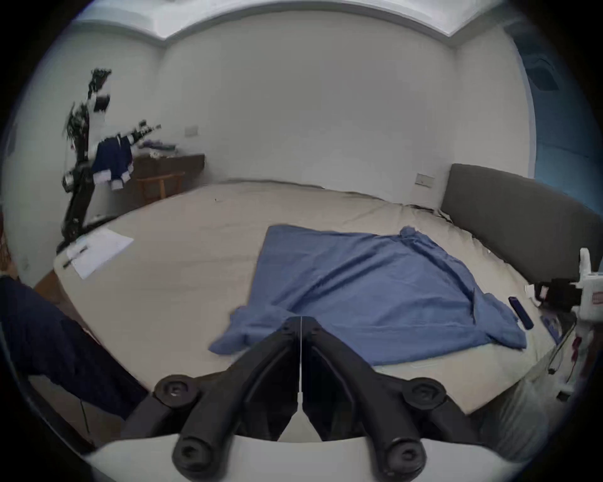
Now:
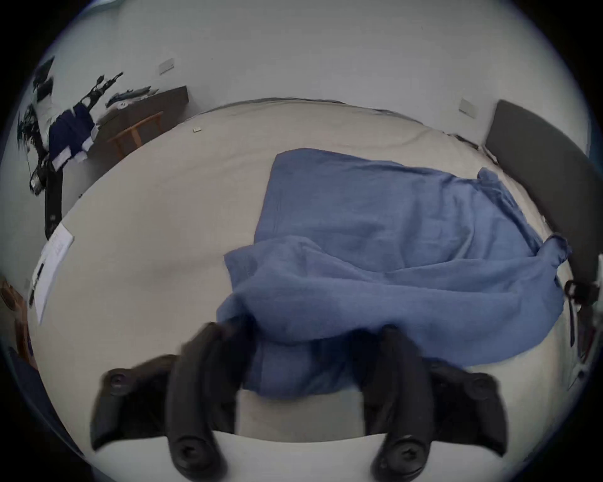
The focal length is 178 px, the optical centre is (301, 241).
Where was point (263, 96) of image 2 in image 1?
[263, 176]
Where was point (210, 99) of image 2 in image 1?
[222, 170]
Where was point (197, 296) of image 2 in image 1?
[240, 266]
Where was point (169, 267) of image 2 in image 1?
[225, 258]
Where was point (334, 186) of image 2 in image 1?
[298, 240]
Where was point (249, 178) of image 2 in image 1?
[259, 233]
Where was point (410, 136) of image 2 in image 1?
[361, 212]
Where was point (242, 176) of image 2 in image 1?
[256, 232]
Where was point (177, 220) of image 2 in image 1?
[225, 244]
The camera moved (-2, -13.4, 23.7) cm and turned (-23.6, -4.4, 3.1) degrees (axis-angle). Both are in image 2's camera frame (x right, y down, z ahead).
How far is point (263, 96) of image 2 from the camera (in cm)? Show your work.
In image 1: (263, 176)
Lens distortion: too large to triangulate
Depth by eye ≈ 90.8 cm
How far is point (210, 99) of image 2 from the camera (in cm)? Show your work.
In image 1: (222, 170)
Lens distortion: too large to triangulate
Depth by eye ≈ 91.2 cm
